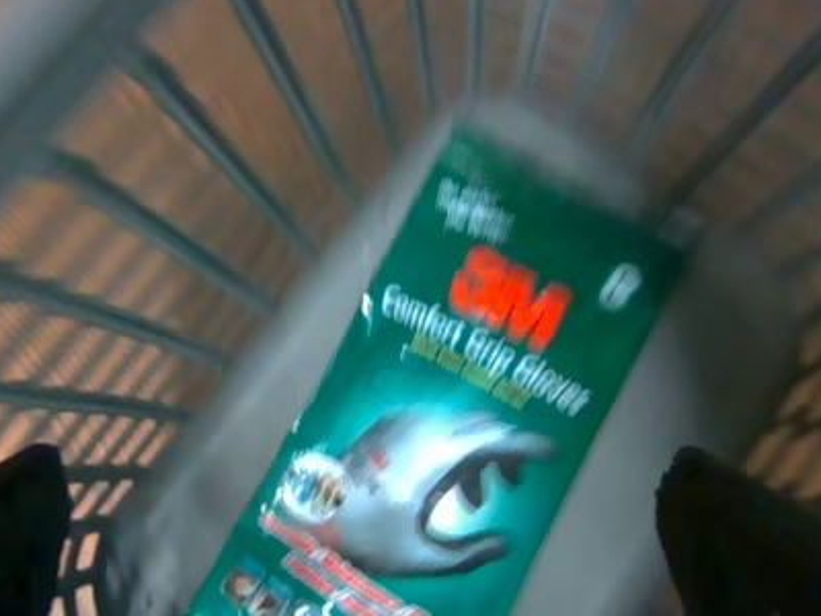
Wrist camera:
[request] Estimate the sideways and vertical offset of the pack at <401, 512> from the gripper's line of sight. Give it in centimetres. A rough figure will do.
[reply] 2 centimeters to the right; 19 centimeters down.
[request] Tell me how much farther the gripper must advance to line up with the pack at <401, 512>. Give it in centimetres. A rough figure will do.
[reply] Approximately 17 centimeters.
